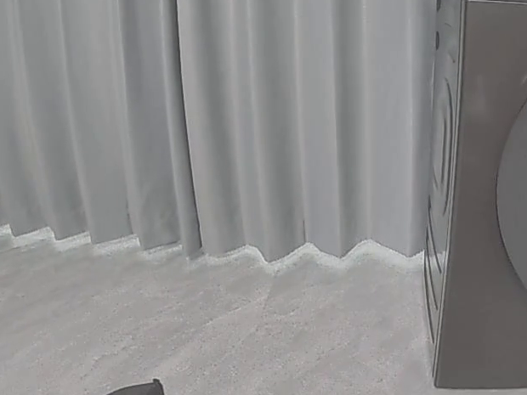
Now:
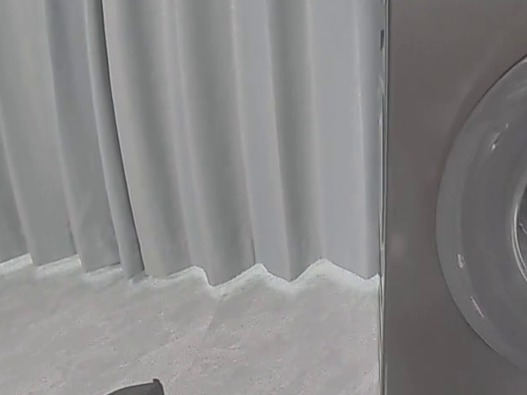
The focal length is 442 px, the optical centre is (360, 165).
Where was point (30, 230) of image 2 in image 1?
[90, 210]
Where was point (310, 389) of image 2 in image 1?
[367, 349]
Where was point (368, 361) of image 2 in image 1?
[416, 326]
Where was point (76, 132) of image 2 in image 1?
[145, 118]
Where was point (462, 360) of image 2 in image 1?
[510, 312]
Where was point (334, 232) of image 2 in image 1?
[381, 213]
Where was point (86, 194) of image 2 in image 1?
[150, 176]
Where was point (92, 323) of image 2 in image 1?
[155, 294]
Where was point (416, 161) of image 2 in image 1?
[482, 139]
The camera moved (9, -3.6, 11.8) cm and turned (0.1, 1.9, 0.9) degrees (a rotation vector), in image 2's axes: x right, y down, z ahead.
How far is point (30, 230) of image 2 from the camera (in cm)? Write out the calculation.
Same point in image 1: (90, 210)
Lens distortion: too large to triangulate
Depth ≈ 110.6 cm
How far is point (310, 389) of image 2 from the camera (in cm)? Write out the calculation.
Same point in image 1: (367, 349)
Lens distortion: too large to triangulate
Depth ≈ 82.2 cm
